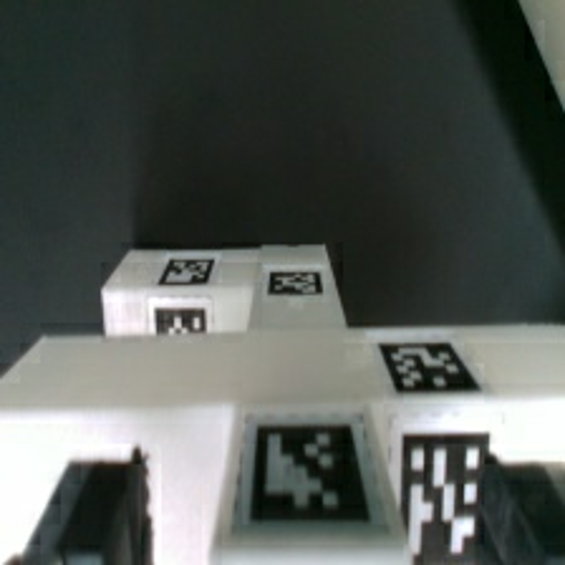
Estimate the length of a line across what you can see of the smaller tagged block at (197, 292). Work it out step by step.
True span ≈ 4.9 cm
Edge pixels: (102, 292), (253, 292)
Span in the image = 253 − 102 = 151 px
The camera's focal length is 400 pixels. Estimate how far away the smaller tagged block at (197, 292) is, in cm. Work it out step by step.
Depth = focal length × true span / span in the image = 400 × 4.9 / 151 = 13.0 cm
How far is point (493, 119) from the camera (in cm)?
17.4
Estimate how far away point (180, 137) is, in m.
0.177
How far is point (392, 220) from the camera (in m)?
0.181
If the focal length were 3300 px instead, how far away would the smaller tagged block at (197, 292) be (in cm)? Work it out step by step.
Depth = focal length × true span / span in the image = 3300 × 4.9 / 151 = 107.1 cm
